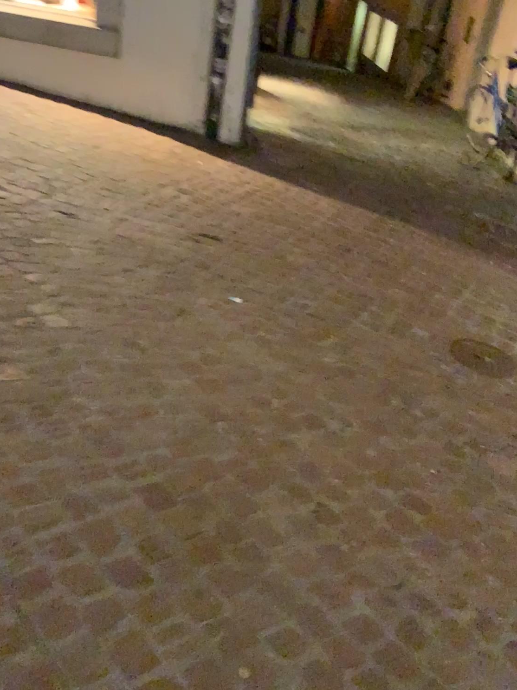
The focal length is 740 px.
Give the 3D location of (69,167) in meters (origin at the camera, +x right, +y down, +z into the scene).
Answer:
(-1.09, -1.02, 4.23)

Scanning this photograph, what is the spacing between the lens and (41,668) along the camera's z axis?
144cm

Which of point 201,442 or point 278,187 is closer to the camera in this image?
point 201,442

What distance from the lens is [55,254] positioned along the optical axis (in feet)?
10.5

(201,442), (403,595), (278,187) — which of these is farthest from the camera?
(278,187)

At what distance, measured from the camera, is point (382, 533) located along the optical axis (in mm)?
2094

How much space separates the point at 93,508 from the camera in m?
1.87

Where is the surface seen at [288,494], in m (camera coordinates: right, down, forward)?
(0.09, 0.43, 2.14)

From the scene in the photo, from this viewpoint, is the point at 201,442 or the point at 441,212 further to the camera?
the point at 441,212

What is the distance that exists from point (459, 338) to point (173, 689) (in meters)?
2.35

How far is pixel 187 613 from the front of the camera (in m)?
1.66

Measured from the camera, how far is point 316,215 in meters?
4.40

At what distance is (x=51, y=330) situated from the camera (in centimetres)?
261

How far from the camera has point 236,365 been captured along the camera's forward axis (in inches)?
107

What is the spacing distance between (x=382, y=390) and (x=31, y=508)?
147cm

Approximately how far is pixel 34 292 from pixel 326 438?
1264mm

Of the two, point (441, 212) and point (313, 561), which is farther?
point (441, 212)

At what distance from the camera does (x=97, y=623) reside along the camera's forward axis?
61.6 inches

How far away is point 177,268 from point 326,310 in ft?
2.33

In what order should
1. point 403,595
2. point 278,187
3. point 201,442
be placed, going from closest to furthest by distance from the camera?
point 403,595 < point 201,442 < point 278,187

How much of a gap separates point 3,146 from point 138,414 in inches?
105

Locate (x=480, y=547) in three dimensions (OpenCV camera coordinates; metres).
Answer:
(0.64, 0.58, 2.15)

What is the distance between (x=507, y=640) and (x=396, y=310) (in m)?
1.92
